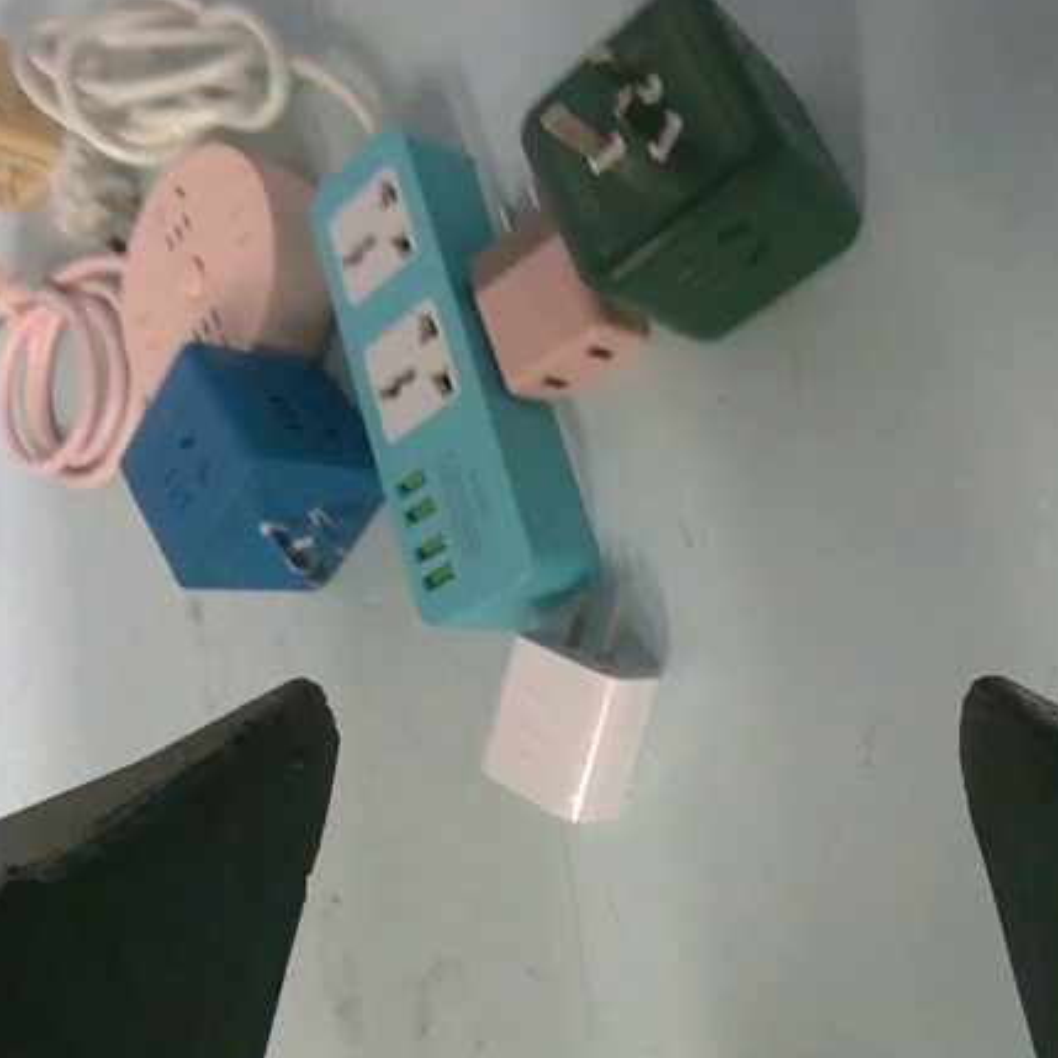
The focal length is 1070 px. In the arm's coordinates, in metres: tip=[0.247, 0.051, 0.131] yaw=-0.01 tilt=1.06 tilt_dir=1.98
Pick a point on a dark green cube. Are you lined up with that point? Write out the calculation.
Dark green cube: at (694, 191)
Going straight down, the gripper lands at: (970, 659)
Offset right in the picture: about -0.038 m
Offset up in the picture: about 0.105 m
Picture right, in the arm's axes = (cos(yaw), sin(yaw)) = (cos(-0.01), sin(-0.01)) = (1.000, -0.010)
Picture up, in the arm's axes = (-sin(yaw), cos(yaw)) = (0.010, 1.000)
Move = offset right * picture right + offset up * picture up = -0.038 * (1.000, -0.010) + 0.105 * (0.010, 1.000) = (-0.037, 0.105) m
Goal = tip + move = (0.247, 0.051) + (-0.037, 0.105) = (0.210, 0.156) m
Length of the move = sqrt((-0.037)^2 + 0.105^2) = 0.111 m
Lined up (within 0.02 m)? 0.111 >= 0.02, so no
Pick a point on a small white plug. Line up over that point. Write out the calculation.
Small white plug: at (575, 696)
Going straight down, the gripper lands at: (970, 659)
Offset right in the picture: about -0.098 m
Offset up in the picture: about -0.010 m
Picture right, in the arm's axes = (cos(yaw), sin(yaw)) = (cos(-0.01), sin(-0.01)) = (1.000, -0.010)
Picture up, in the arm's axes = (-sin(yaw), cos(yaw)) = (0.010, 1.000)
Move = offset right * picture right + offset up * picture up = -0.098 * (1.000, -0.010) + (-0.010) * (0.010, 1.000) = (-0.098, -0.009) m
Goal = tip + move = (0.247, 0.051) + (-0.098, -0.009) = (0.149, 0.042) m
Length of the move = sqrt((-0.098)^2 + (-0.009)^2) = 0.098 m
Lined up to begin with (within 0.02 m)? 0.098 >= 0.02, so no
